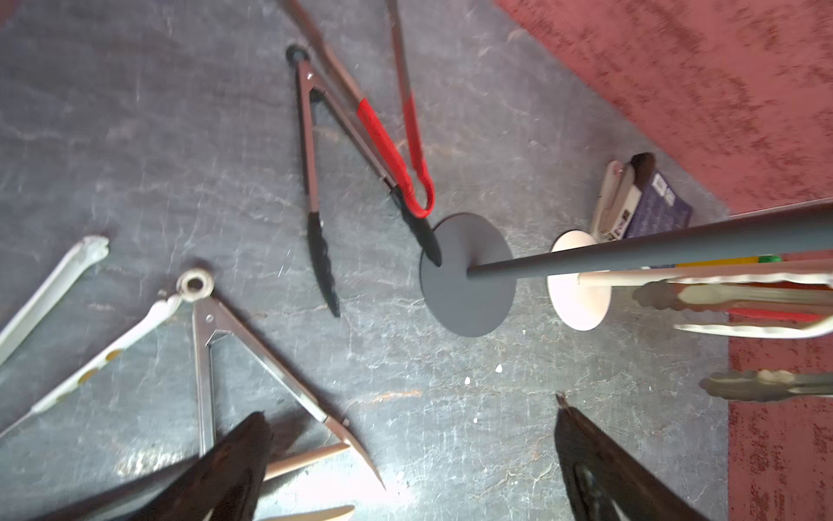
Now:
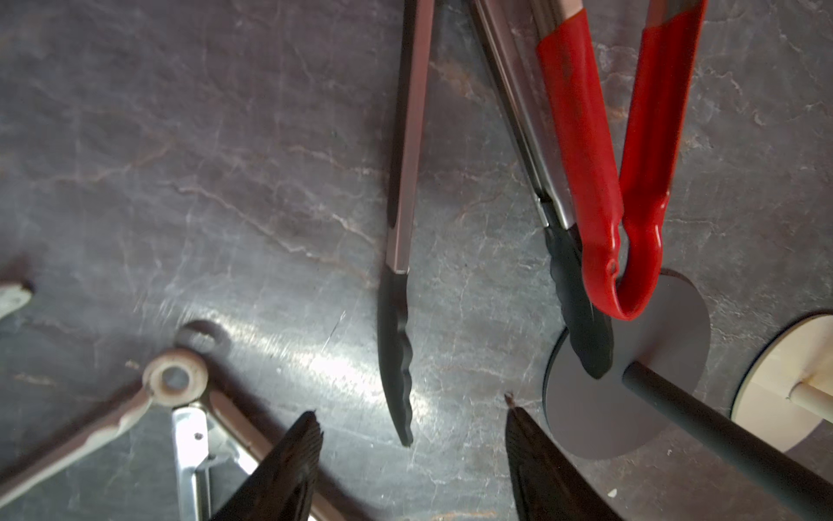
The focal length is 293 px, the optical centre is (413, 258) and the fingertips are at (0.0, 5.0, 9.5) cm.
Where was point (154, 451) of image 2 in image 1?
[173, 356]
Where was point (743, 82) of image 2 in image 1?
[468, 124]
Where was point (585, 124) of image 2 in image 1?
[379, 135]
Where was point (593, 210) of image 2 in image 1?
[397, 170]
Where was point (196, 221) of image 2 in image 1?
[203, 206]
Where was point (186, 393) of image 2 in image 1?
[202, 291]
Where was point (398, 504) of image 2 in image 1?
[346, 389]
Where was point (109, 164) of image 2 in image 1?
[158, 182]
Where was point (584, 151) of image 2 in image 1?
[384, 146]
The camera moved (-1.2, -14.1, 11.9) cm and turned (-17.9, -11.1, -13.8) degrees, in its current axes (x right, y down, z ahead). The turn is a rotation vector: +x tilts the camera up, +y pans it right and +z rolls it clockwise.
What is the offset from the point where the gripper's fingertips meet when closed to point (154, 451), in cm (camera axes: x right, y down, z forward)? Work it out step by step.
Match in image 1: (173, 356)
Lens distortion: small
Without the rotation = (173, 356) rotated by (17.9, 11.1, 13.8) degrees = (256, 211)
Shift in y = 211 − 451 = -240 px
Pixels from centre = 211 − 258 = -47 px
Depth = (focal length × move down − pixels from centre × move ahead) / shift = (293 × (-14.1) − (-47) × 11.9) / (-240) = (-4131.3 − (-559.3)) / (-240) = -3572 / (-240) = 14.9 cm
Right of the camera ≈ -13.2 cm
Down from the camera ≈ 9.2 cm
From the fingertips = (right, down, depth) − fingertips = (-13.2, 9.2, 14.9) − (0.0, 5.0, 9.5) = (-13.2, 4.2, 5.4) cm
Between the fingers? no
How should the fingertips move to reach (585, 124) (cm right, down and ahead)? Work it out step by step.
Match in image 1: (379, 135)
Lens distortion: small, but non-square pixels can throw off triangulation
Estimated depth ≈ 11.5 cm
Right of the camera ≈ 6.8 cm
Down from the camera ≈ -4.9 cm
From the fingertips = (right, down, depth) − fingertips = (6.8, -4.9, 11.5) − (0.0, 5.0, 9.5) = (6.8, -9.9, 2.0) cm
Between the fingers? no
